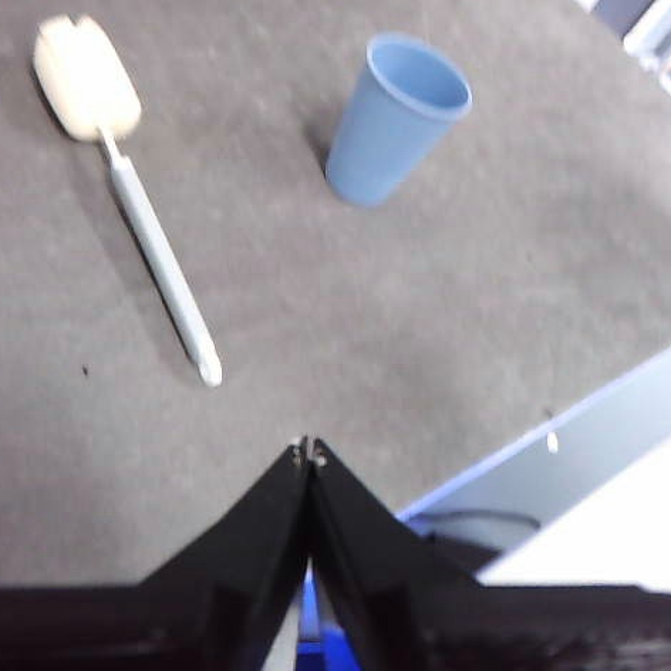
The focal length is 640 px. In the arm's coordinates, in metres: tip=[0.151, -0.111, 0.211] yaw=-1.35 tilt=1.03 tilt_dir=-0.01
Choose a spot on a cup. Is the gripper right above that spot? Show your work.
Cup: at (387, 113)
Going straight down, the gripper lands at: (149, 650)
Gap right in the picture ≈ 0.107 m
Gap up in the picture ≈ 0.334 m
Picture right, in the arm's axes = (cos(yaw), sin(yaw)) = (cos(-1.35), sin(-1.35)) = (0.219, -0.976)
Picture up, in the arm's axes = (-sin(yaw), cos(yaw)) = (0.976, 0.219)
Move = gap right * picture right + gap up * picture up = 0.107 * (0.219, -0.976) + 0.334 * (0.976, 0.219) = (0.349, -0.031) m
New position = tip + move = (0.151, -0.111) + (0.349, -0.031) = (0.500, -0.142) m
Distance to move = sqrt(0.349^2 + (-0.031)^2) = 0.350 m
Lined up (within 0.02 m)? 0.350 >= 0.02, so no
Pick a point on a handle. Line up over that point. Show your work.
Handle: at (152, 240)
Going straight down, the gripper lands at: (149, 650)
Gap right in the picture ≈ -0.032 m
Gap up in the picture ≈ 0.228 m
Picture right, in the arm's axes = (cos(yaw), sin(yaw)) = (cos(-1.35), sin(-1.35)) = (0.219, -0.976)
Picture up, in the arm's axes = (-sin(yaw), cos(yaw)) = (0.976, 0.219)
Move = gap right * picture right + gap up * picture up = -0.032 * (0.219, -0.976) + 0.228 * (0.976, 0.219) = (0.216, 0.081) m
New position = tip + move = (0.151, -0.111) + (0.216, 0.081) = (0.367, -0.030) m
Distance to move = sqrt(0.216^2 + 0.081^2) = 0.231 m
Lined up before the move (within 0.02 m)? 0.231 >= 0.02, so no
